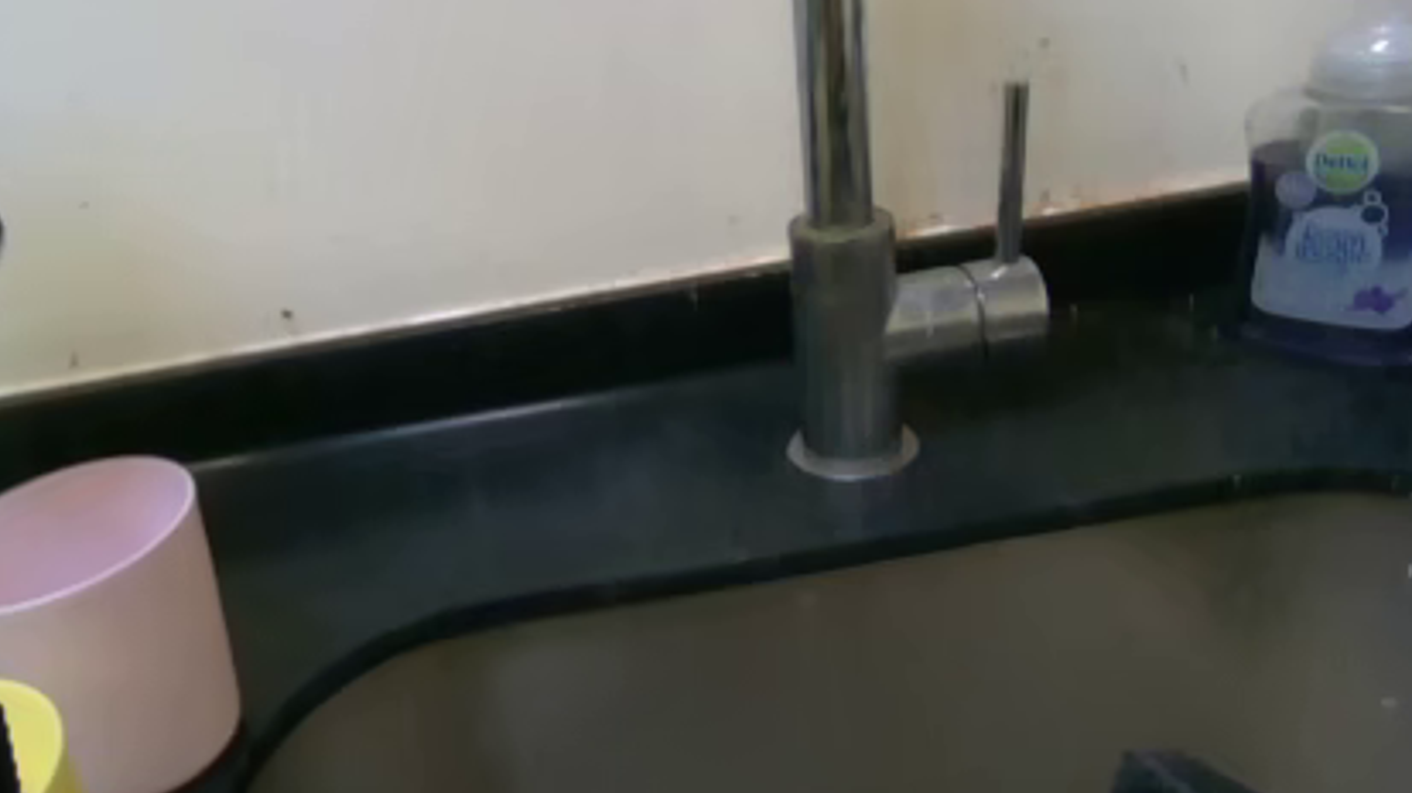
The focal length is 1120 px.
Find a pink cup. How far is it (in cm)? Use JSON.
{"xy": [70, 552], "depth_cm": 34.2}
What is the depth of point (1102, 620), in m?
0.410
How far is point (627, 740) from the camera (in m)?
0.416
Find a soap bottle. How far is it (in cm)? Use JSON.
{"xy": [1376, 141], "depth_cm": 43.5}
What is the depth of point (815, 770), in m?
0.429
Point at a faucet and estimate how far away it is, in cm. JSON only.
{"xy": [876, 323], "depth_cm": 40.9}
